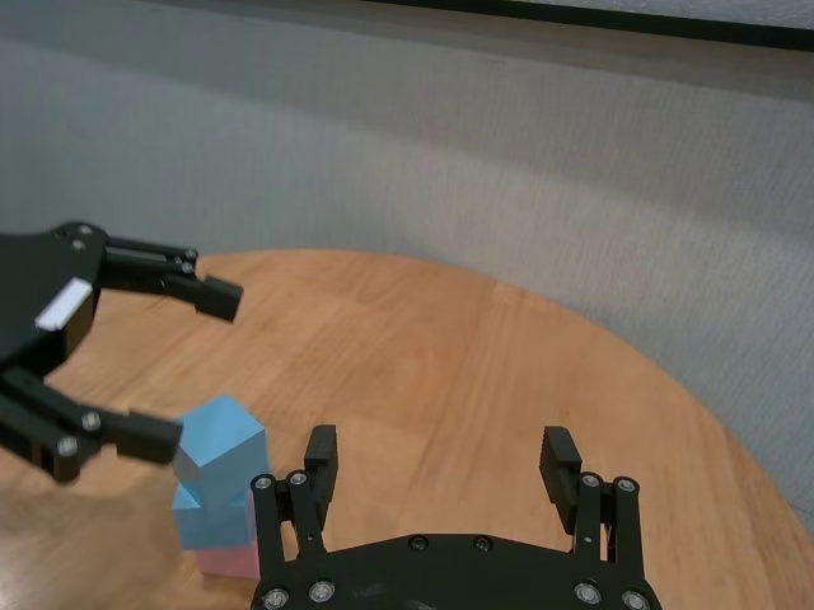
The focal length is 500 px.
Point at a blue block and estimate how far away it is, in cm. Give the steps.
Pixel: (221, 454)
Edges: (179, 479), (257, 421)
Size in the image = sqrt((257 - 179)^2 + (479 - 421)^2) = 97 px
Physical size: about 4.0 cm
Distance from the camera = focal length * physical size / size in the image = 500 * 4.0 / 97 = 20.6 cm
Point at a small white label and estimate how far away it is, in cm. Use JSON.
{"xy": [57, 311], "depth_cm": 17.4}
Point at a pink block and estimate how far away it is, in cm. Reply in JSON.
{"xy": [238, 562], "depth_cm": 23.4}
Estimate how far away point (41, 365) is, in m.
0.17
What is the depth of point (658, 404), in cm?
37.5
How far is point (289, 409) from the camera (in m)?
0.34
